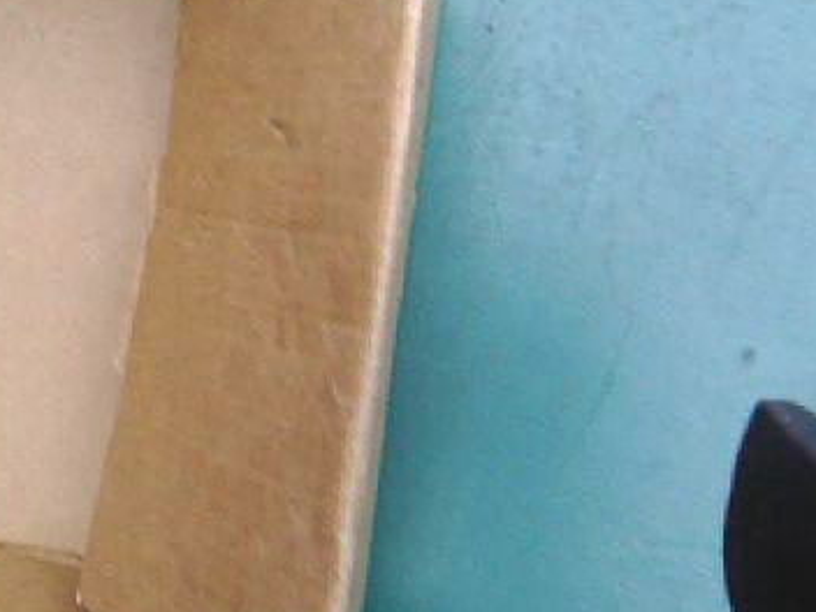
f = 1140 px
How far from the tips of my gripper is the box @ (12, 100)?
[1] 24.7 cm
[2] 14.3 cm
1
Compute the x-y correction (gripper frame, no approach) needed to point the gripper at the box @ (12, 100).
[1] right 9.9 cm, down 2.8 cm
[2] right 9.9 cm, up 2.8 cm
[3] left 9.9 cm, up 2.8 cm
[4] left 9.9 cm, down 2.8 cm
4
